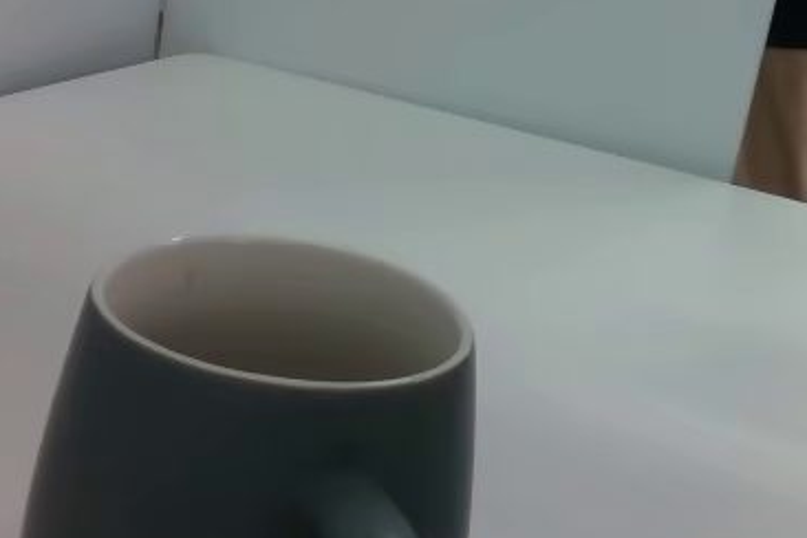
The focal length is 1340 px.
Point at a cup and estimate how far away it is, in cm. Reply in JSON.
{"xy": [261, 433], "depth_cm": 23.4}
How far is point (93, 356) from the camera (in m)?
0.25
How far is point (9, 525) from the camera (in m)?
0.34
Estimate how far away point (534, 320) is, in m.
0.54
